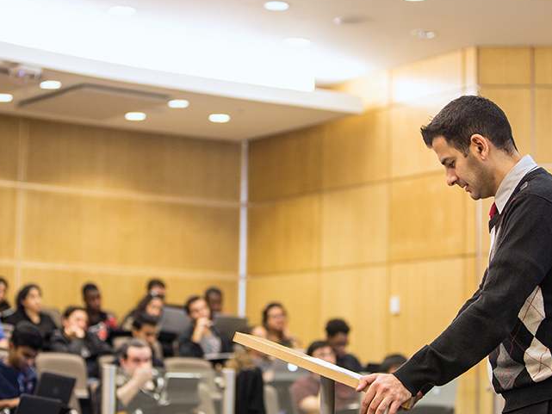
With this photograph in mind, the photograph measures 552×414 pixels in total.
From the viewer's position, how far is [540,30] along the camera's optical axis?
8113 millimetres

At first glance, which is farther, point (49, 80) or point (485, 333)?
point (49, 80)

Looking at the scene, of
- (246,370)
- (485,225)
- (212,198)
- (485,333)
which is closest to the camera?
(485,333)

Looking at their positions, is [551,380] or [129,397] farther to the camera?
[129,397]

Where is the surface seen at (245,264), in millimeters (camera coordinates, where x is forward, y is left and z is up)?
(11519, 365, -698)

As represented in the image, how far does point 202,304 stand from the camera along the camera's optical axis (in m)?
8.94

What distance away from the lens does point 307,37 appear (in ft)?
28.3

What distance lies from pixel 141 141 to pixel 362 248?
10.00ft

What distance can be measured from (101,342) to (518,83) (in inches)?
170

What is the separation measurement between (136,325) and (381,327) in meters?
2.61

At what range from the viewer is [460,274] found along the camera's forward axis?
8549mm

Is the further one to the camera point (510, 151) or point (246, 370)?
point (246, 370)

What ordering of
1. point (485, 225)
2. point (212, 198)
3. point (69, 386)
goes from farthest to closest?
point (212, 198) > point (485, 225) > point (69, 386)

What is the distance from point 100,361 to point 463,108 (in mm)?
5592

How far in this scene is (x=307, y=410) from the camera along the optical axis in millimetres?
6394

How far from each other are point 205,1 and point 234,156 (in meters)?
3.96

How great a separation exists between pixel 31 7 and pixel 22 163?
2709 millimetres

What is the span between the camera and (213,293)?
10.1 meters

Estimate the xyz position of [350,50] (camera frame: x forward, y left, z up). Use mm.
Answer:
(8957, -695, 1472)

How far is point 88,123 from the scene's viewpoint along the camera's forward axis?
10.7 meters

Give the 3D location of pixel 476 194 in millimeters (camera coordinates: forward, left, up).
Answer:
(2283, -479, 29)

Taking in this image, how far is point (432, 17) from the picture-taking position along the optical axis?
25.8 feet

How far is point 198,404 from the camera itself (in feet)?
20.3
